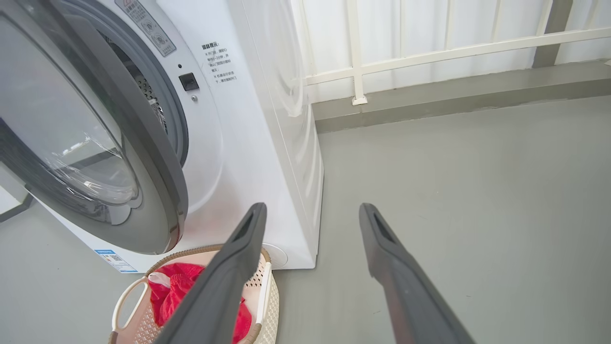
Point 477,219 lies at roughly 572 millimetres from the camera.
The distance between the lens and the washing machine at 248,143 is 360 millimetres.
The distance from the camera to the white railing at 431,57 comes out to 1036 millimetres.
